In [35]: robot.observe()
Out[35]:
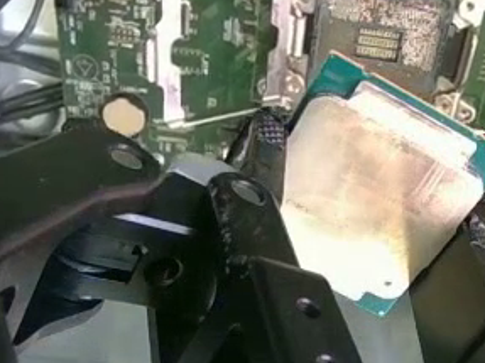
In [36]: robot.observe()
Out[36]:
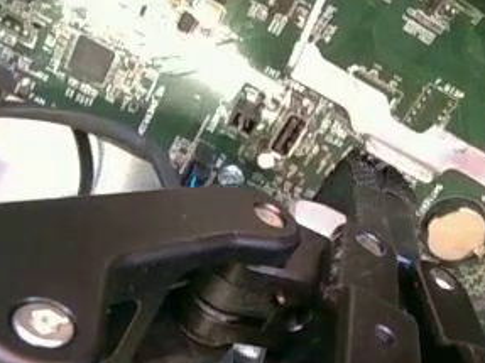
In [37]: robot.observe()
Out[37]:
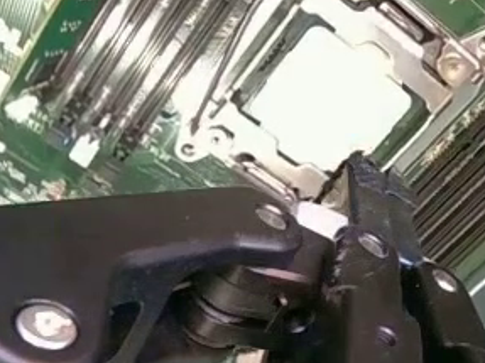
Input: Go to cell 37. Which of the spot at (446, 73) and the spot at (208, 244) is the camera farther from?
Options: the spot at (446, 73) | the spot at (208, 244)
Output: the spot at (446, 73)
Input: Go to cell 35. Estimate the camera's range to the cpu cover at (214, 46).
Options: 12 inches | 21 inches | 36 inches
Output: 12 inches
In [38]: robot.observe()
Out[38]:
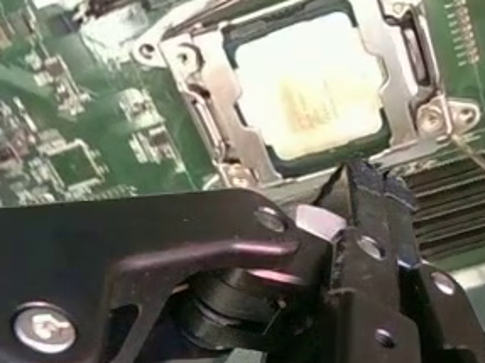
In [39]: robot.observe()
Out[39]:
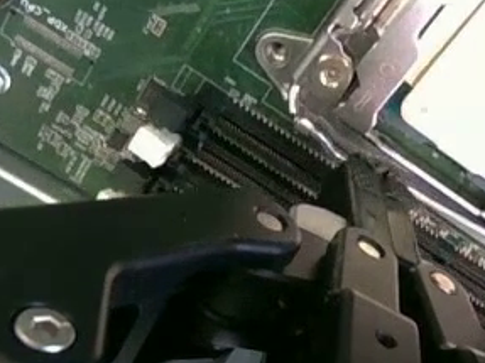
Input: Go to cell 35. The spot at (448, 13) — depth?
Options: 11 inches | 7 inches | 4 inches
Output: 11 inches
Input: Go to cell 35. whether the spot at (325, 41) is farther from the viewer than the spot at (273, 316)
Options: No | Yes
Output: Yes
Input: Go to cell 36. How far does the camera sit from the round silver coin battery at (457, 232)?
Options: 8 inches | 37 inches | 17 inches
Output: 8 inches
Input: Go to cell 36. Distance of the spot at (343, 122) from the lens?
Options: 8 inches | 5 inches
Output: 8 inches
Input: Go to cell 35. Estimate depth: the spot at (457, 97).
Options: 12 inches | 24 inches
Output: 12 inches
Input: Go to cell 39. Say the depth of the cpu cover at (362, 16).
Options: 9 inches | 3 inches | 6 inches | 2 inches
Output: 6 inches
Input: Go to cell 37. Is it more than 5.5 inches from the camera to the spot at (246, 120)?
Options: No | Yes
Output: Yes
